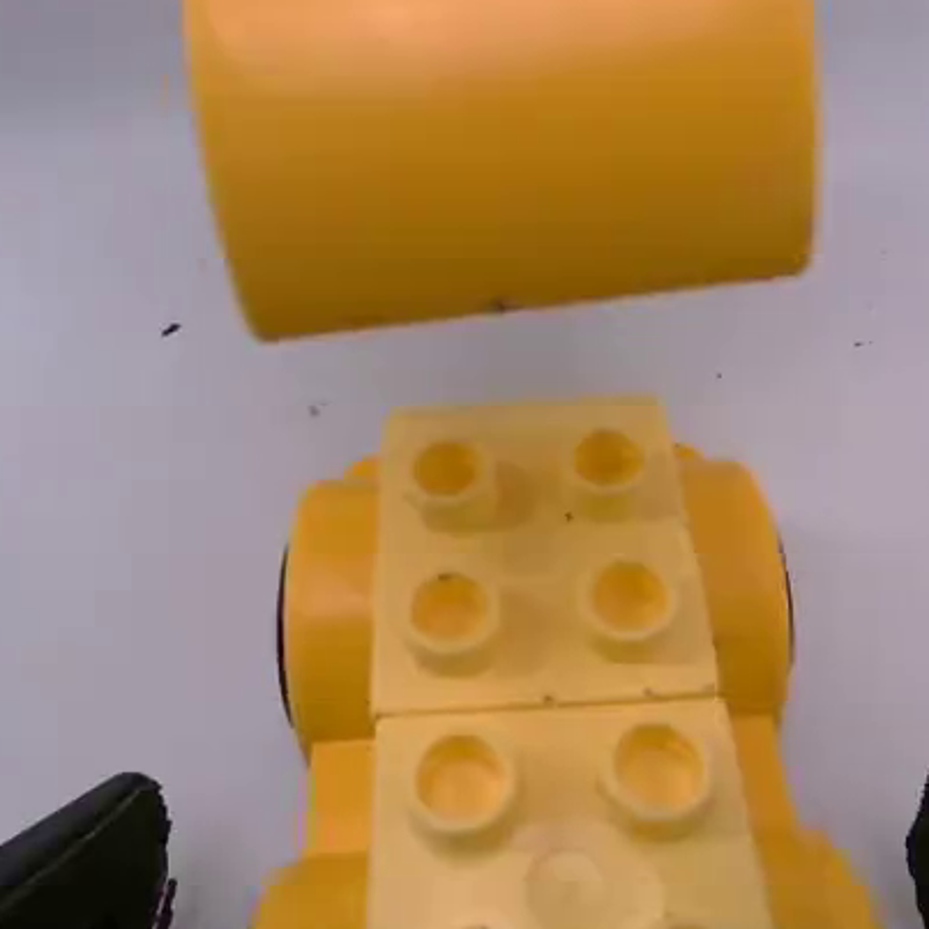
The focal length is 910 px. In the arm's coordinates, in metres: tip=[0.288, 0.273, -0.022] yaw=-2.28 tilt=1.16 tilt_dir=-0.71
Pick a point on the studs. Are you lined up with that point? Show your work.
Studs: at (452, 609)
Spot straight below the gripper: (546, 821)
Error right in the image: about -0.008 m
Error up in the image: about 0.013 m
Image right, in the arm's axes = (cos(yaw), sin(yaw)) = (cos(-2.28), sin(-2.28)) = (-0.651, -0.759)
Image up, in the arm's axes = (-sin(yaw), cos(yaw)) = (0.759, -0.651)
Move = error right * image right + error up * image up = -0.008 * (-0.651, -0.759) + 0.013 * (0.759, -0.651) = (0.015, -0.002) m
Goal = tip + move = (0.288, 0.273) + (0.015, -0.002) = (0.303, 0.271) m
Distance to move = sqrt(0.015^2 + (-0.002)^2) = 0.015 m
Lined up (within 0.02 m)? 0.015 < 0.02, so yes
